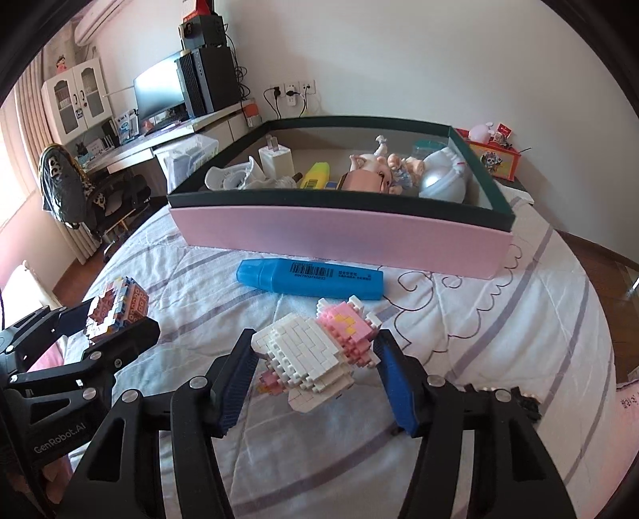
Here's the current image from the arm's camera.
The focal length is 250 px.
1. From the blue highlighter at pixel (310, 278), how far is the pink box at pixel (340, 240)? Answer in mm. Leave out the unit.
35
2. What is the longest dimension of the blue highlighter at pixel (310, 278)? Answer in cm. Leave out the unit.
10.2
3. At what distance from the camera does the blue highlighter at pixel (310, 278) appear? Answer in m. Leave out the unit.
0.158
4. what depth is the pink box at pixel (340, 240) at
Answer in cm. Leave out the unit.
17.0
